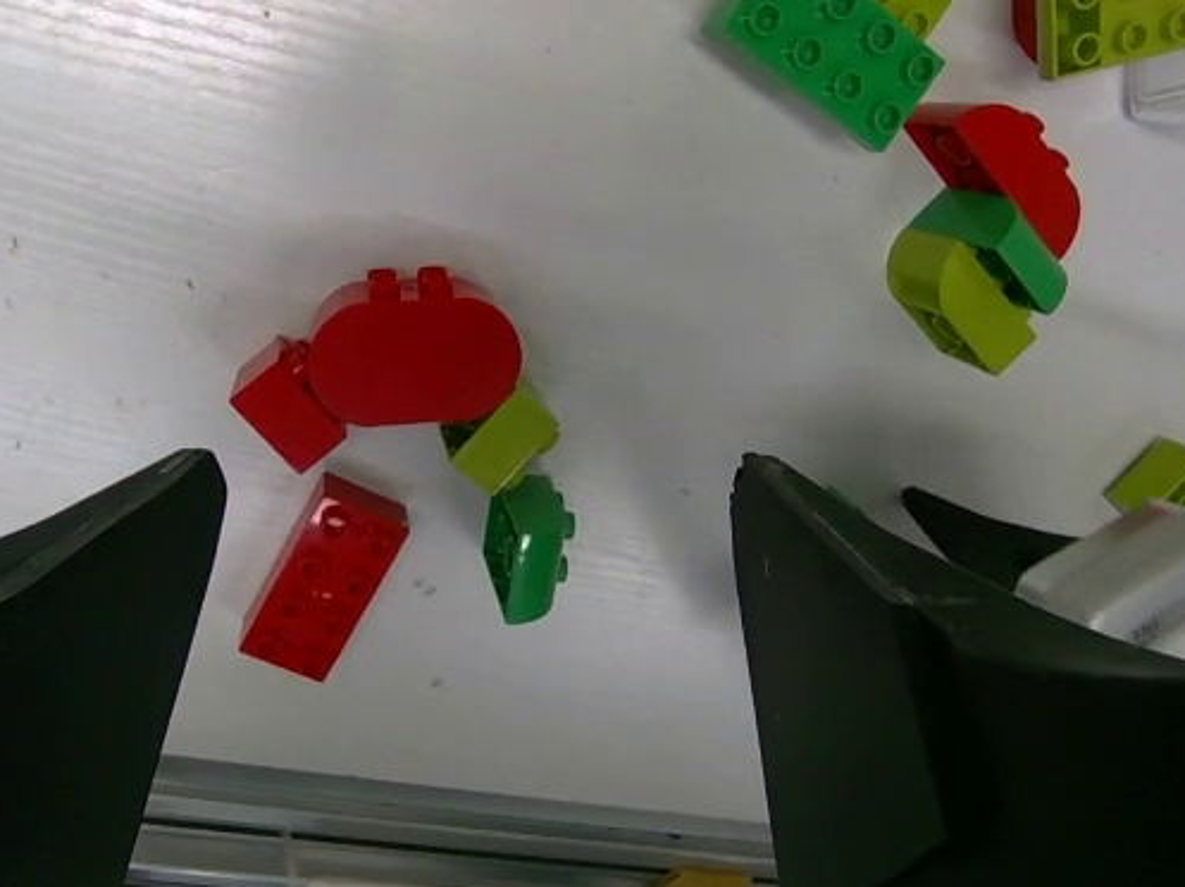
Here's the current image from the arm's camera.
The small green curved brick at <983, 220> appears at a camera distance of 295 millimetres.
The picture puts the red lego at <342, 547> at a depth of 302 millimetres.
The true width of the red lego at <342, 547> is 33 millimetres.
